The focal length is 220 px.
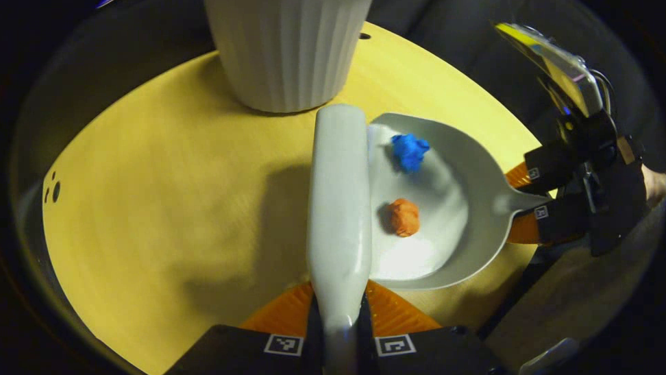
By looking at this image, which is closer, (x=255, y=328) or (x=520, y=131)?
(x=255, y=328)

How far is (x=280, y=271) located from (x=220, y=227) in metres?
0.09

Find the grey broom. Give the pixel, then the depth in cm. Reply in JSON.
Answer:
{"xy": [340, 206], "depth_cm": 11.6}

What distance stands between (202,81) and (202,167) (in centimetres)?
21.5

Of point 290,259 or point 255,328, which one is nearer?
point 255,328

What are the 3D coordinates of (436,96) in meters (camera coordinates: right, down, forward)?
(0.189, -0.188, 0.336)

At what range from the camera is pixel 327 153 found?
0.13m

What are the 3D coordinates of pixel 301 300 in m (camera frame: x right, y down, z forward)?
(-0.019, 0.074, 0.111)

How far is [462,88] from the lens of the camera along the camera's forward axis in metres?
0.35

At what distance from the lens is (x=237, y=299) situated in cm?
19.5

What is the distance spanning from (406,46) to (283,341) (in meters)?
0.61

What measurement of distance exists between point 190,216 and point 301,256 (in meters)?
0.14

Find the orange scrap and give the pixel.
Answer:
(405, 217)

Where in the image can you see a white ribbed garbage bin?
(288, 27)

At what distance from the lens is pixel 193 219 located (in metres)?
0.22

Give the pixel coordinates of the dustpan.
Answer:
[467,206]

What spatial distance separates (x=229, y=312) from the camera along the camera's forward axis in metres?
0.19

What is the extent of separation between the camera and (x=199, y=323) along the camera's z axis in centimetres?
17.5

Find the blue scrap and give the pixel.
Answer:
[410, 151]

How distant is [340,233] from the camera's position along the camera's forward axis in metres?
0.11

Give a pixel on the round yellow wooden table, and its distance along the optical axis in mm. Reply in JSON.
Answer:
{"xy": [172, 191], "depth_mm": 230}

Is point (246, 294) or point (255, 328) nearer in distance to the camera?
point (255, 328)

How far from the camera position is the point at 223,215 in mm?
229
